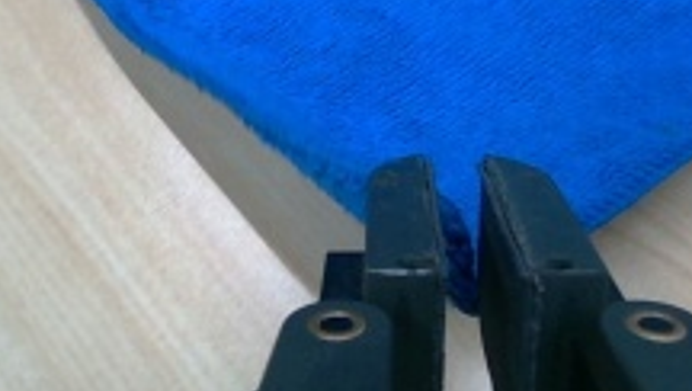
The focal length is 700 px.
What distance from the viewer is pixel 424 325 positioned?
0.08 metres

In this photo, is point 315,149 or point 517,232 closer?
point 517,232

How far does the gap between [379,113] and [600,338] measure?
0.10 meters

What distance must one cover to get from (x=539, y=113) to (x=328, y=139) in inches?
1.95

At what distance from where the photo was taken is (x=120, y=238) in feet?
0.51

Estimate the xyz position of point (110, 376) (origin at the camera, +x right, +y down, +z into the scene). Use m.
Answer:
(-0.046, 0.035, 0.141)

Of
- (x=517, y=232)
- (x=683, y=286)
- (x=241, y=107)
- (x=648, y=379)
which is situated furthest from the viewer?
(x=241, y=107)

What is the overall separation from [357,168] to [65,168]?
69 millimetres

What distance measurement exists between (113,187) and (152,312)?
1.26 inches

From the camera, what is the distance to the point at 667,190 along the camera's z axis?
154mm

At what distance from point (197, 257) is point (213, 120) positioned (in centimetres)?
3.6

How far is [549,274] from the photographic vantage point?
73 mm

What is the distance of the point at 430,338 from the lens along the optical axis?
3.00 inches

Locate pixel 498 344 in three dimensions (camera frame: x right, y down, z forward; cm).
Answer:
(1.8, 1.8, 8.4)

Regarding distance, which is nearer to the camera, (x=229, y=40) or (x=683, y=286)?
(x=683, y=286)

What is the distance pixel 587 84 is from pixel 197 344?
106mm

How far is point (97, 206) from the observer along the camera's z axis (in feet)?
0.52

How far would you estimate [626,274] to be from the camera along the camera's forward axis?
0.14m

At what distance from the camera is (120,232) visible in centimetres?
15.6

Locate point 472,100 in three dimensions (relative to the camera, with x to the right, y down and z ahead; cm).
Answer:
(3.0, -2.2, 16.2)

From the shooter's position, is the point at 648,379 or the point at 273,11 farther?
the point at 273,11

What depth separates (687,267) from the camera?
145 millimetres

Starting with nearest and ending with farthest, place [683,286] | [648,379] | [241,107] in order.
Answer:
[648,379]
[683,286]
[241,107]
